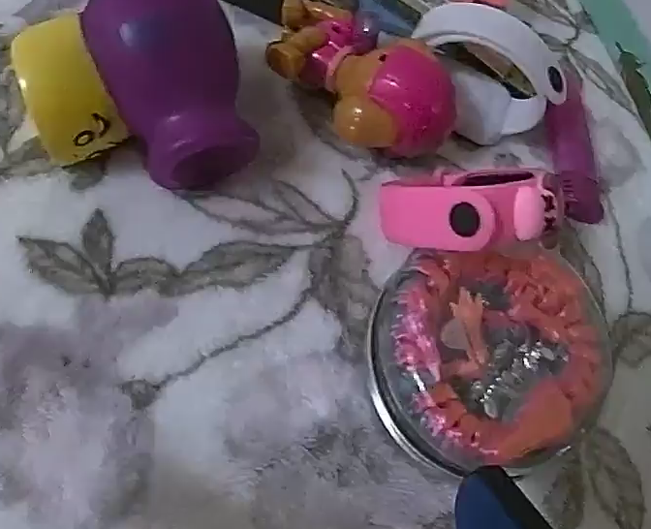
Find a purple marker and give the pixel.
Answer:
[573, 153]

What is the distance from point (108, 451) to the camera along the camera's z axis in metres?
0.14

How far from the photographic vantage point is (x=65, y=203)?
0.17m

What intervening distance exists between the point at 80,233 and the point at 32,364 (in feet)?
0.14

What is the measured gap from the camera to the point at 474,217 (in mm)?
136

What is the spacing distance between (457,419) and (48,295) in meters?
0.12

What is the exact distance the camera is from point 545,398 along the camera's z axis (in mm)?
140

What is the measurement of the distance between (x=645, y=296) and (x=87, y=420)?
196 millimetres

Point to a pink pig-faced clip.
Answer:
(469, 208)

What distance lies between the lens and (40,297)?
15.4cm

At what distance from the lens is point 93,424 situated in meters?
0.14

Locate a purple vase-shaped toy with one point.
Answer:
[170,74]

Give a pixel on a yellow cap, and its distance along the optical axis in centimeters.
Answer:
(63, 97), 14.9 centimeters

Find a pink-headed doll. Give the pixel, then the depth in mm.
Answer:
(381, 92), 179 mm

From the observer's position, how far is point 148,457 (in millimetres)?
140

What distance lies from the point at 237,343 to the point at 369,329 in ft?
0.12

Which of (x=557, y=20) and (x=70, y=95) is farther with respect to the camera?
(x=557, y=20)

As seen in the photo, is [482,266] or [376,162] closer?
[482,266]

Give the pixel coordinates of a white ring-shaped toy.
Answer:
[488, 69]

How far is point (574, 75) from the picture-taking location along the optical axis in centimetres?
26.2

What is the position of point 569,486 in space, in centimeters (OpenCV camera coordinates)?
(7.6, 6.4, 16.0)

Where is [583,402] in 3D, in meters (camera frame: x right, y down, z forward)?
(0.069, 0.034, 0.143)

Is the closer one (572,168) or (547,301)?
(547,301)
